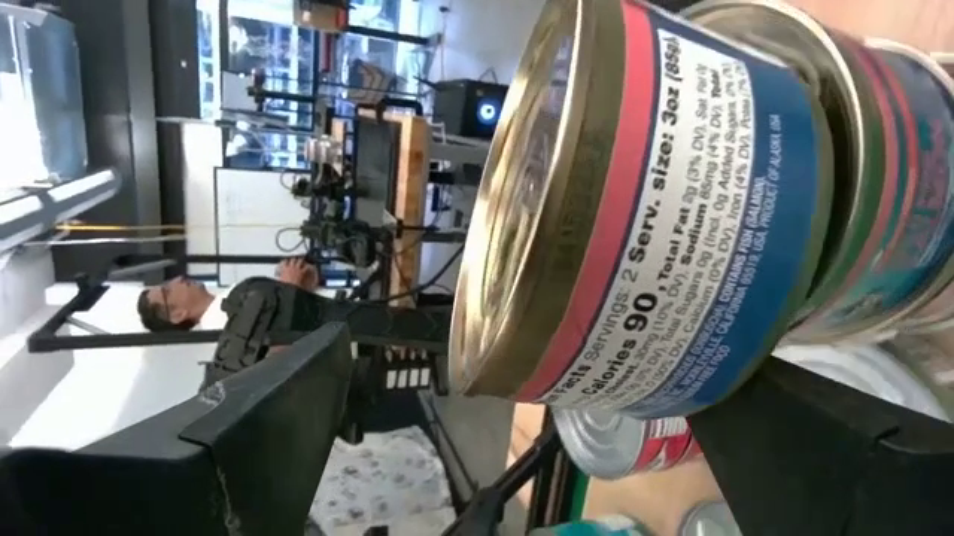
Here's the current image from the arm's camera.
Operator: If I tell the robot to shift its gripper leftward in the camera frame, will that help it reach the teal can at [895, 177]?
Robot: no
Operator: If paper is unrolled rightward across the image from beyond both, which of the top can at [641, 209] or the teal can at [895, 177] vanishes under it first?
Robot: the top can
